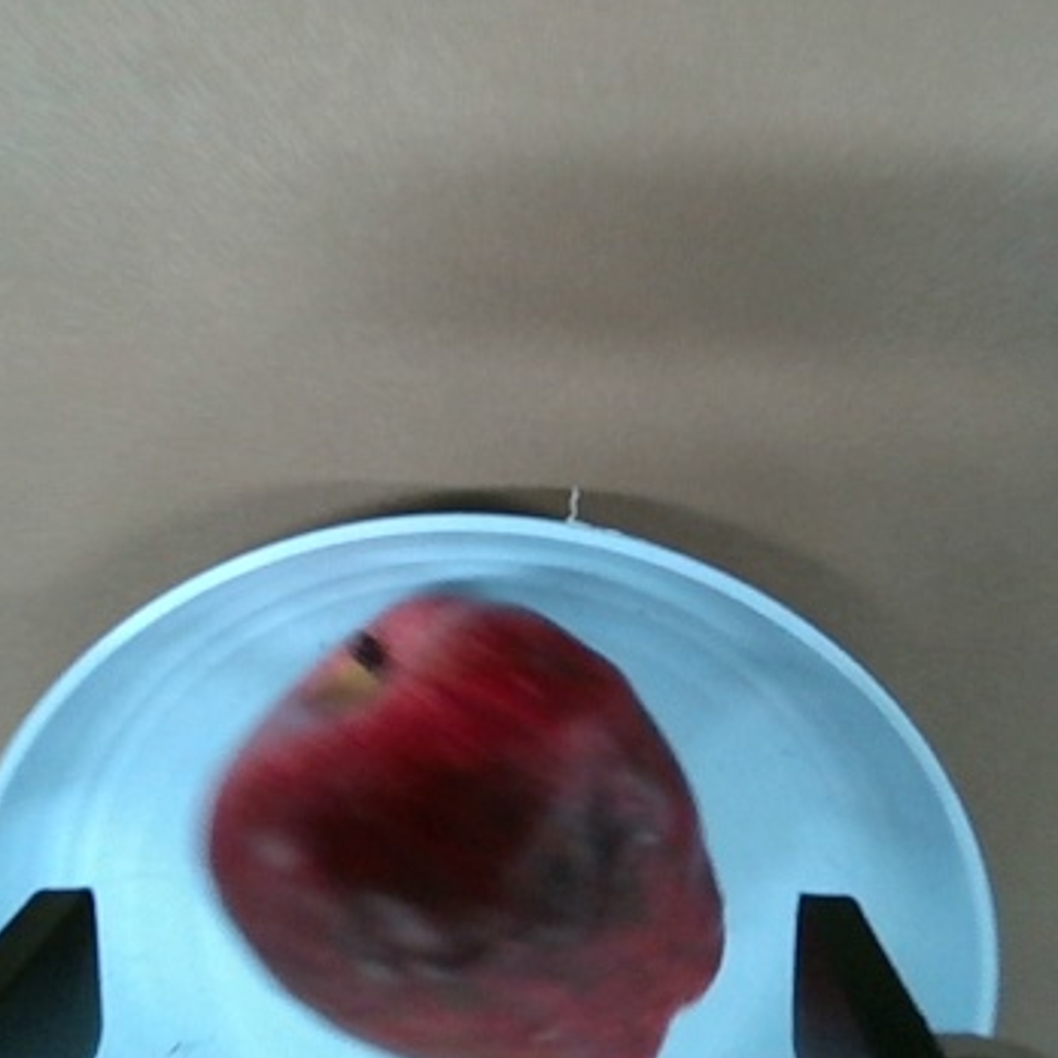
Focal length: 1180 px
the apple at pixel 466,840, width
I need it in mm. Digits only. 94
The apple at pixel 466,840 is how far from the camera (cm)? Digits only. 19.9
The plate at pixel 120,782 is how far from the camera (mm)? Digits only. 230
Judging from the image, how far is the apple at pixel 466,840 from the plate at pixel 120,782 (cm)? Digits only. 7.6
